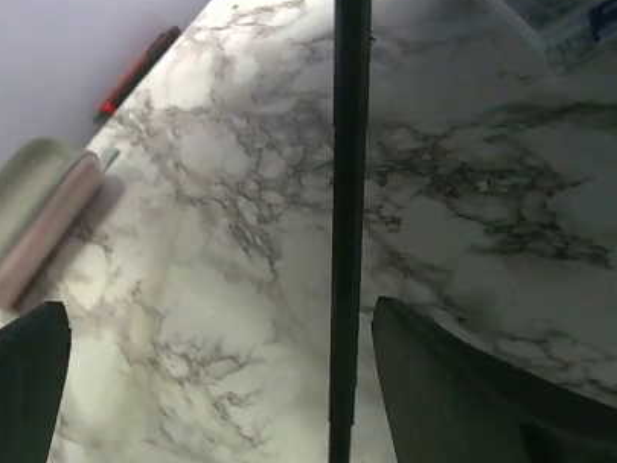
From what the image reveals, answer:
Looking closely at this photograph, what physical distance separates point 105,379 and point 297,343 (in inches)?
6.55

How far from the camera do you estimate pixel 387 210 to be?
1.325 ft

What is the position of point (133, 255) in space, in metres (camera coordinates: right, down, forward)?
(-0.154, 0.021, 0.512)

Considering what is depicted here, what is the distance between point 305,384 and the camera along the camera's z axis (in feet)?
1.178

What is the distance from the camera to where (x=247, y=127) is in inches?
21.08

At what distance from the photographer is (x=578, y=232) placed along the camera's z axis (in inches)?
13.14

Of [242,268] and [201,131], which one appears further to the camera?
[201,131]

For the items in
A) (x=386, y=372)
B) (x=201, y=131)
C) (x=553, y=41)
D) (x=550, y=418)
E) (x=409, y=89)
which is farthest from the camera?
(x=201, y=131)

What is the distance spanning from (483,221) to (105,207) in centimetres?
37.1

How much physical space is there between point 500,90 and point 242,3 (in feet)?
1.207

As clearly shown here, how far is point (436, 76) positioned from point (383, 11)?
0.116 m

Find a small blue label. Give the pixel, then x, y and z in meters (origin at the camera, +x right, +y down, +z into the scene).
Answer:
[616,14], at (0.175, -0.124, 0.361)

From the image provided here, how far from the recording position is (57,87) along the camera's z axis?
2.257ft

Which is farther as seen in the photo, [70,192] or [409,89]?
[70,192]

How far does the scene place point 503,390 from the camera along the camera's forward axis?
9.0 cm

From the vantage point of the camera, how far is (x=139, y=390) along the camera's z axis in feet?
1.375

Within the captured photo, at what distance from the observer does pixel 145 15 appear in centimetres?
73.4

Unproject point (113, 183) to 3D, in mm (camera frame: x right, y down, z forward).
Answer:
(-200, -49, 595)
